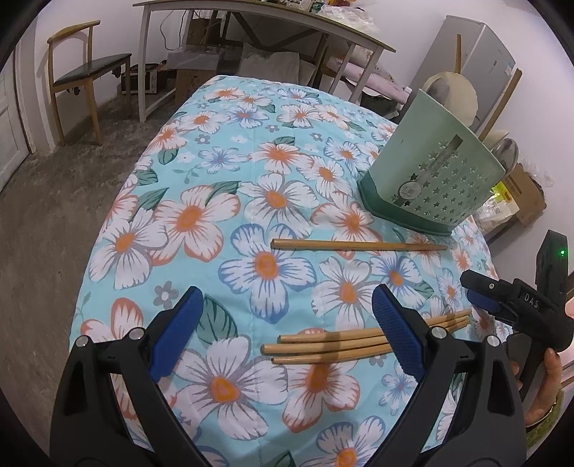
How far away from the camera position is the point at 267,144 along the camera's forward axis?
239 mm

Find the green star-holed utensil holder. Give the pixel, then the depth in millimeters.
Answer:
[430, 179], 188 millimeters

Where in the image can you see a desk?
(250, 36)

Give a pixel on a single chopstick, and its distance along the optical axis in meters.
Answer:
(358, 245), 0.185 meters

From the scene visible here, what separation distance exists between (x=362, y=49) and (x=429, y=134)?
2.013m

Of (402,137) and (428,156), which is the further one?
(402,137)

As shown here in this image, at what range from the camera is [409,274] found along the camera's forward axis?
0.192 meters

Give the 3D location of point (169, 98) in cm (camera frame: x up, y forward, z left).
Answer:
(90.0, 117.5, 82.2)

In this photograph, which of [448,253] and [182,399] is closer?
[182,399]

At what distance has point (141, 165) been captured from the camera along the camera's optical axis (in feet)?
0.592

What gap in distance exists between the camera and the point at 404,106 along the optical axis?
1749 millimetres

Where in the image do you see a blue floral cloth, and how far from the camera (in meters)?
(233,179), 0.183 meters

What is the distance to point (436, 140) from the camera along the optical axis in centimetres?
15.4

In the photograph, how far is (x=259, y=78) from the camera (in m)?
1.115

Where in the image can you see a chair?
[83,72]

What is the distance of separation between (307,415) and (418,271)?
0.174 metres

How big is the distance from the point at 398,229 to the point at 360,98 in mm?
1790

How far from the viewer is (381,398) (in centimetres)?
11.5

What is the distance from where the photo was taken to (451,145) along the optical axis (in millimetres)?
151

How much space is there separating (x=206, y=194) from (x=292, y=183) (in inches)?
3.02

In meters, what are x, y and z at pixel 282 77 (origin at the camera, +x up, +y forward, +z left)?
(0.987, 1.193, 0.035)

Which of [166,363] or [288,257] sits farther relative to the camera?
[288,257]
